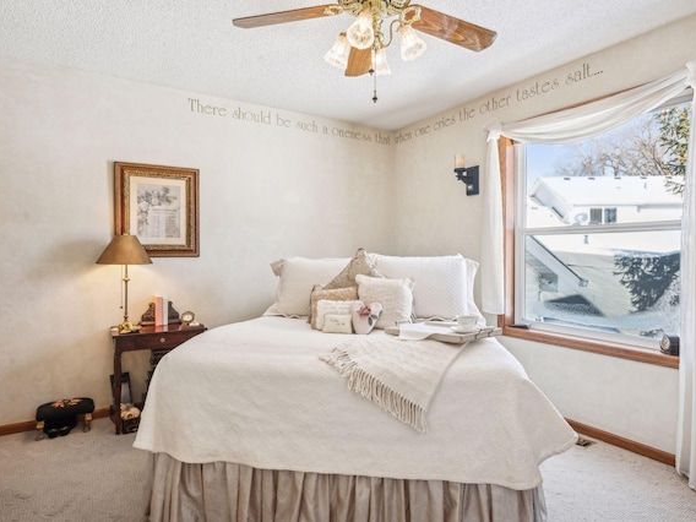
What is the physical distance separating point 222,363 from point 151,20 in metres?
1.96

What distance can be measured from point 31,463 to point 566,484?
9.76 ft

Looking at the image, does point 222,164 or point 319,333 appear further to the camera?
point 222,164

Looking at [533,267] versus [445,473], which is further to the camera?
[533,267]

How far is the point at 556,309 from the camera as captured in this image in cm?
325

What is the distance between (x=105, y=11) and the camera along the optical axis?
92.6 inches

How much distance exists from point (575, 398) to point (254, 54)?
317cm

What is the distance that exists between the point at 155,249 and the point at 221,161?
36.1 inches

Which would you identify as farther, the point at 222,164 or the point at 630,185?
the point at 222,164

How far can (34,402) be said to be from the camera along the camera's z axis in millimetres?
3004

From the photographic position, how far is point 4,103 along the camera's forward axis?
289 cm

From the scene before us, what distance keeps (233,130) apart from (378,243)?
1.80 metres

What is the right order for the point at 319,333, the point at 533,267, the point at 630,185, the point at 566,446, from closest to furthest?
the point at 566,446
the point at 319,333
the point at 630,185
the point at 533,267

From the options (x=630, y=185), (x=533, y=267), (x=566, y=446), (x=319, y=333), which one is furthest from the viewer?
(x=533, y=267)

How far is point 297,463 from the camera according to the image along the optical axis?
5.73 ft

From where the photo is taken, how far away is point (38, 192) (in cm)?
299

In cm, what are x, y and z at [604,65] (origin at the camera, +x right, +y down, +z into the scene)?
(165, -126, 279)

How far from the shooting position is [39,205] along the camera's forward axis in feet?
9.84

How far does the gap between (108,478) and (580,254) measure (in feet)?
10.7

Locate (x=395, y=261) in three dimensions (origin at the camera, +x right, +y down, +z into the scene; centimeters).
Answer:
(32, 0, 290)

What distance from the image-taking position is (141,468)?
8.00 ft

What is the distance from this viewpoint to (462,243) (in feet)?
12.5

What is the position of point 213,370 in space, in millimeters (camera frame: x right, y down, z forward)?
(-569, 465, 1839)
